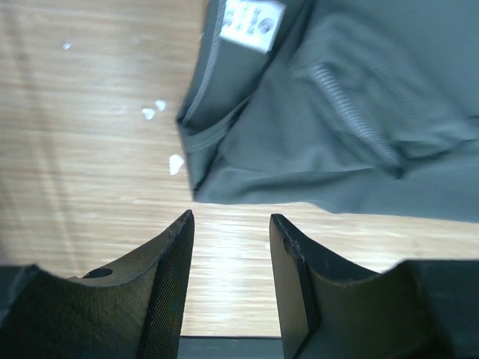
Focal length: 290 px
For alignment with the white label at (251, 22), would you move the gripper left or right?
Right
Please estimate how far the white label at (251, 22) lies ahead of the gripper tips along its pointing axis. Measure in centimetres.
10.0 centimetres
